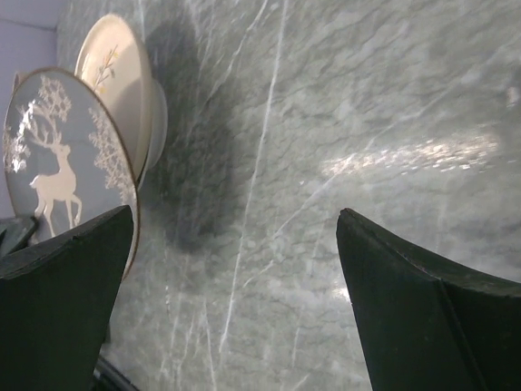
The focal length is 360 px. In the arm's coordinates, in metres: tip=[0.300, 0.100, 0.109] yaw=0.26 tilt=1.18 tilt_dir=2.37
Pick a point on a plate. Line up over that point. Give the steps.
Plate: pixel (67, 168)
Going straight down, the gripper lands at: (368, 206)
Error right in the picture: about -0.247 m
Error up in the picture: about 0.029 m
Picture right, in the arm's axes = (cos(yaw), sin(yaw)) = (cos(0.26), sin(0.26)) = (0.966, 0.257)
Picture up, in the arm's axes = (-sin(yaw), cos(yaw)) = (-0.257, 0.966)
Move = error right * picture right + error up * picture up = -0.247 * (0.966, 0.257) + 0.029 * (-0.257, 0.966) = (-0.246, -0.035) m
Target = tip + move = (0.300, 0.100) + (-0.246, -0.035) = (0.054, 0.065) m
Distance to move = sqrt((-0.246)^2 + (-0.035)^2) = 0.248 m
Lined up to begin with (within 0.02 m)? 0.248 >= 0.02, so no
